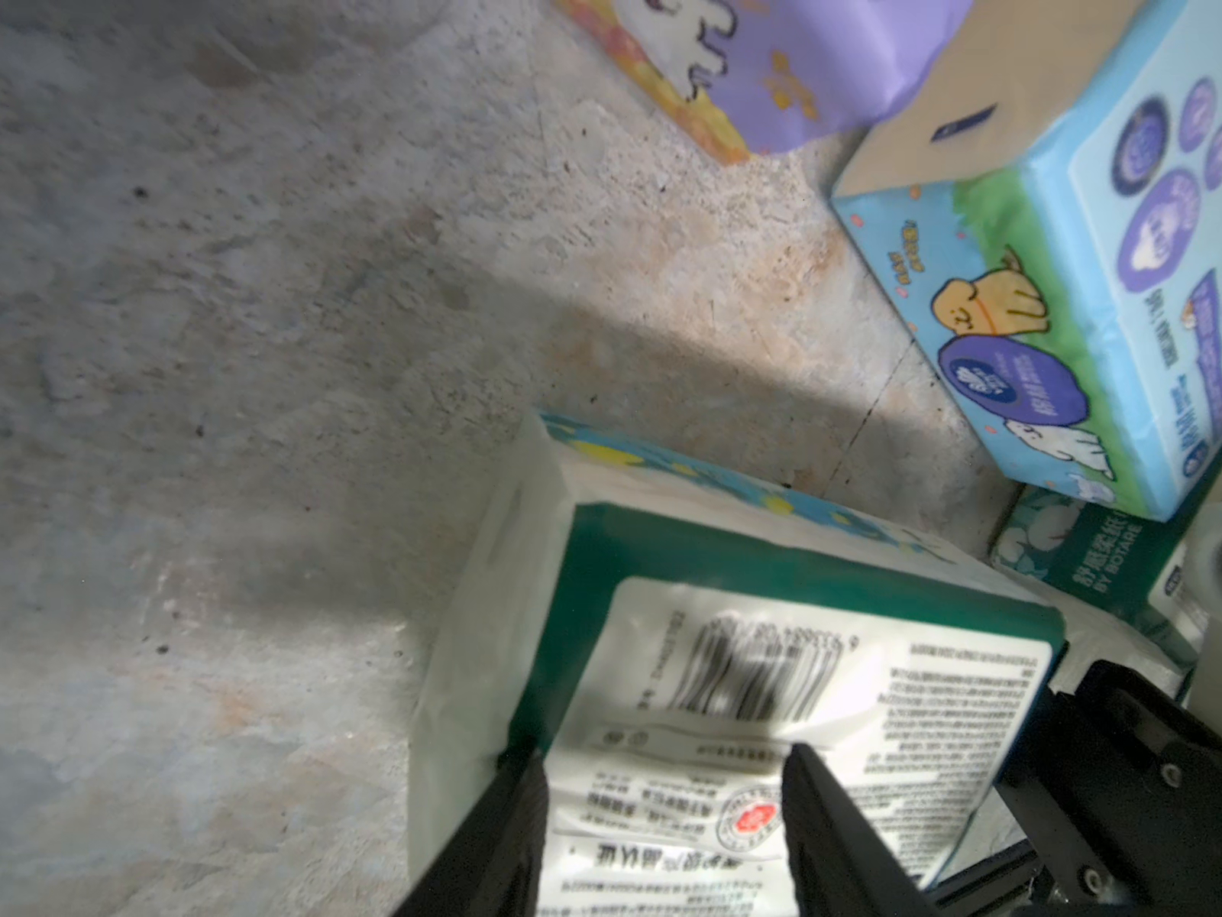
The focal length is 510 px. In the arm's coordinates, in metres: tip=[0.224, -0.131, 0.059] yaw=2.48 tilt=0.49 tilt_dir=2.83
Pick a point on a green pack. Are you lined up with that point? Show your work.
Green pack: at (732, 635)
Where the gripper would land: (662, 758)
Gap right in the image ≈ 0.013 m
Gap up in the image ≈ 0.023 m
Image right, in the arm's axes = (cos(yaw), sin(yaw)) = (cos(2.48), sin(2.48)) = (-0.789, 0.614)
Image up, in the arm's axes = (-sin(yaw), cos(yaw)) = (-0.614, -0.789)
Move = gap right × image right + gap up × image up = 0.013 × (-0.789, 0.614) + 0.023 × (-0.614, -0.789) = (-0.024, -0.010) m
New position = tip + move = (0.224, -0.131) + (-0.024, -0.010) = (0.200, -0.141) m
Distance to move = √((-0.024)² + (-0.010)²) = 0.026 m
Lined up (within 0.02 m)? 0.026 ≥ 0.02, so no
